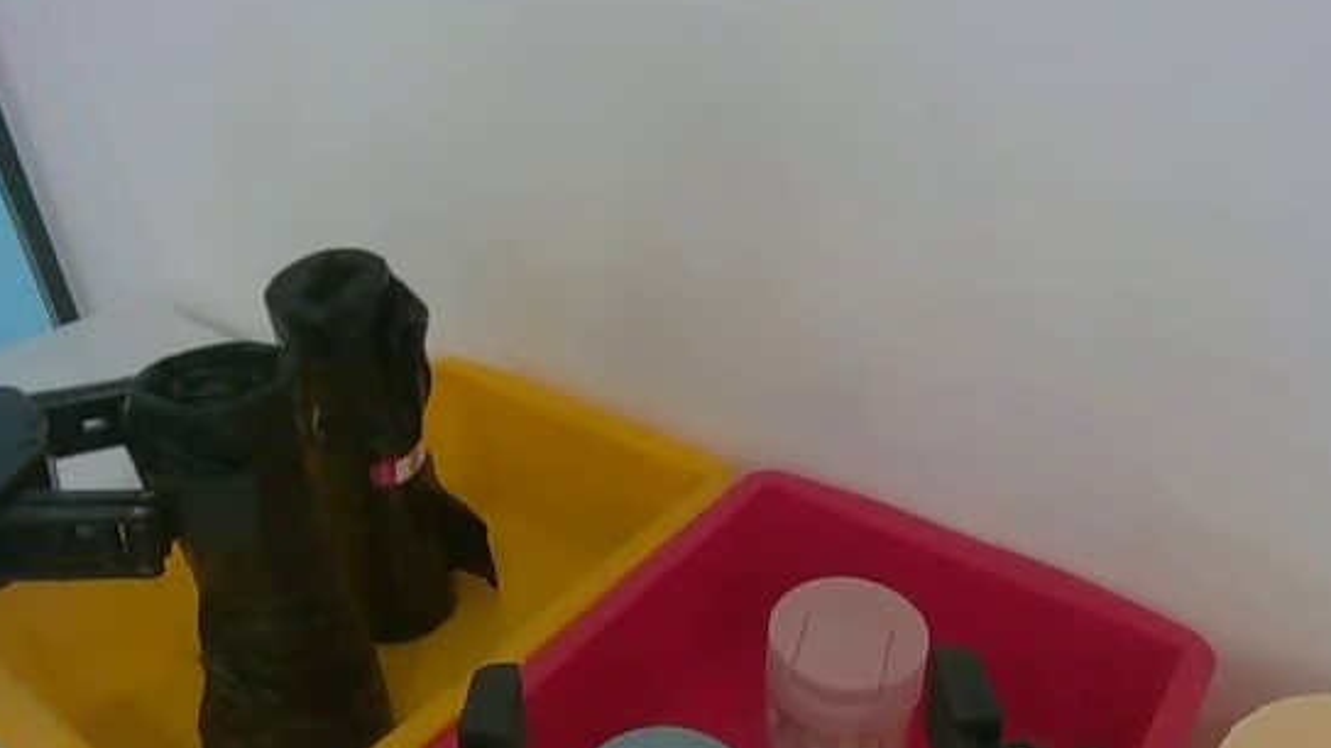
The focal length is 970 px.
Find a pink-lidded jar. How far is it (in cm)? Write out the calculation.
Location: (847, 639)
Endpoints: (768, 705), (910, 714)
Apparent span = √((910 - 768)² + (714 - 705)²) = 142 px
Physical span ≈ 4.3 cm
Distance = focal length · physical span / apparent span = 970 · 4.3 / 142 = 29.4 cm
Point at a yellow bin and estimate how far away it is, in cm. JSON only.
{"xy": [77, 675], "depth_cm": 36.5}
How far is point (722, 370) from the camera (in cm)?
40.4
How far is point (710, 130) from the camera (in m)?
0.355
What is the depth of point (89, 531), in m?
0.238
